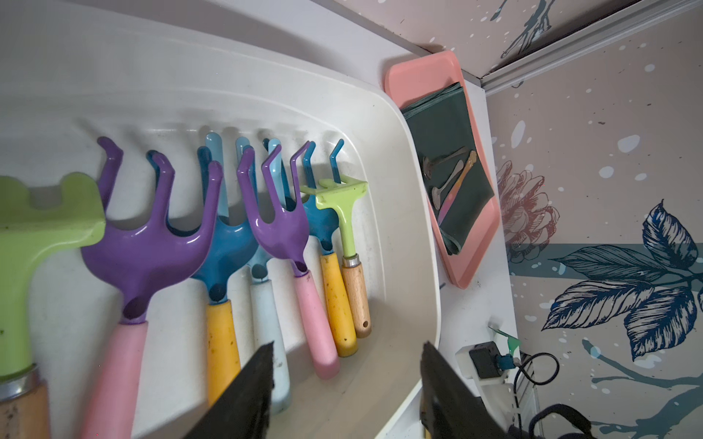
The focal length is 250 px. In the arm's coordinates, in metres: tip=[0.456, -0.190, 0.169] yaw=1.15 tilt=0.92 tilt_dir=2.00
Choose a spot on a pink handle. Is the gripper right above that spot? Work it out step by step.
Pink handle: pixel (108, 423)
Spot straight below the gripper: (230, 303)
Gap right in the image ≈ -0.067 m
Gap up in the image ≈ -0.053 m
Image right, in the arm's axes = (cos(yaw), sin(yaw)) = (cos(1.15), sin(1.15)) = (0.408, 0.913)
Image up, in the arm's axes = (-sin(yaw), cos(yaw)) = (-0.913, 0.408)
Move = gap right × image right + gap up × image up = -0.067 × (0.408, 0.913) + (-0.053) × (-0.913, 0.408) = (0.021, -0.083) m
Goal = tip + move = (0.456, -0.190) + (0.021, -0.083) = (0.477, -0.273) m
Distance to move = √(0.021² + (-0.083)²) = 0.086 m
Lined up (within 0.02 m)? 0.086 ≥ 0.02, so no
